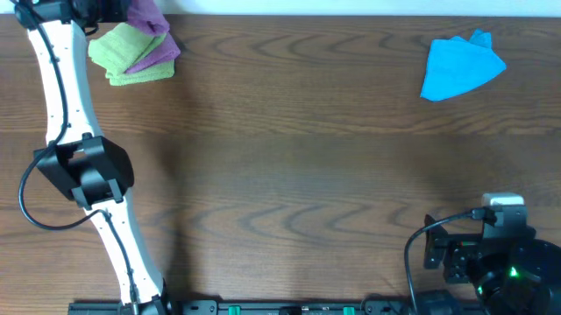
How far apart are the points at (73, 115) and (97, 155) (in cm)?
6.6
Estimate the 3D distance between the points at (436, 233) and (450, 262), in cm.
4.1
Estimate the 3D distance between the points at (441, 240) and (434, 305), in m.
0.222
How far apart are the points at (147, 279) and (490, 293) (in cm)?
50.8
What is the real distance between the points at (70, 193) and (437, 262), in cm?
53.1
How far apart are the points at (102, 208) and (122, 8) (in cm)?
36.6
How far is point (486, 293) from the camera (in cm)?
47.9
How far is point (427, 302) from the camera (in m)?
0.691
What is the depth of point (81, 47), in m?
0.587
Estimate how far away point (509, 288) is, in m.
0.417
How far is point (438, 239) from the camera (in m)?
0.526
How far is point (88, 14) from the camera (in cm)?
62.6
